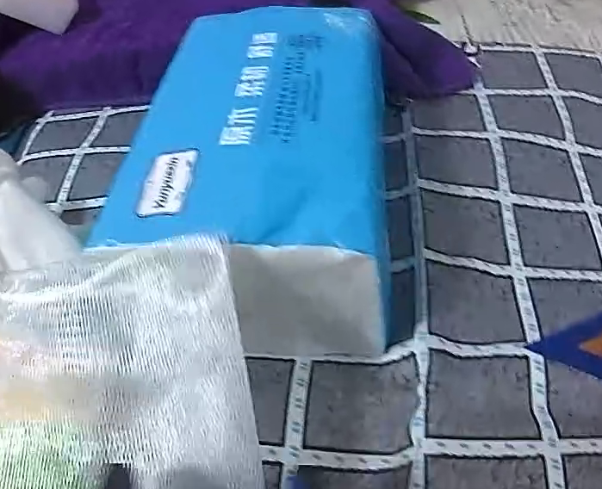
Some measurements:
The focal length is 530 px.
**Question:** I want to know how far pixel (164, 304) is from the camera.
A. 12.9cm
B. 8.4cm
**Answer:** A

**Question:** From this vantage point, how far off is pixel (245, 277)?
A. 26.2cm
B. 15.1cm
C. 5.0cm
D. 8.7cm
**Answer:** B

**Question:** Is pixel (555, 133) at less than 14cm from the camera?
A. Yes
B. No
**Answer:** B

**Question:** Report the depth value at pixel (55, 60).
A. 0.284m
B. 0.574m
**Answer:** A

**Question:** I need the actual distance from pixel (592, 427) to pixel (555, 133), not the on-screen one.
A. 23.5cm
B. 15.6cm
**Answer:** B

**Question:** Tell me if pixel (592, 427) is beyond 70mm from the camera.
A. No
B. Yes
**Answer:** B

